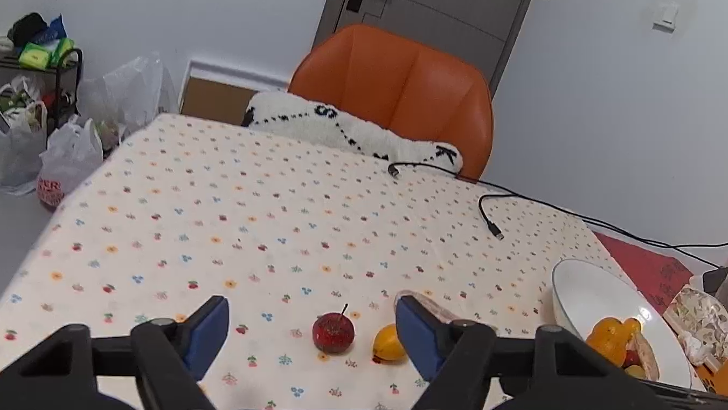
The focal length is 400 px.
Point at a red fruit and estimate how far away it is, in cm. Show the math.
Pixel: (332, 331)
Endpoints: (312, 333), (354, 333)
Apparent size = 354 − 312 = 42 px
Actual size ≈ 2.6 cm
Distance from the camera = focal length × actual size / apparent size = 400 × 2.6 / 42 = 24.8 cm
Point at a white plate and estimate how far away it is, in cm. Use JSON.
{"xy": [586, 294], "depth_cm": 36.0}
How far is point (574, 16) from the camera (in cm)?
119.8
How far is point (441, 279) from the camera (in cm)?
34.1
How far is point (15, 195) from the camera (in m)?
1.283
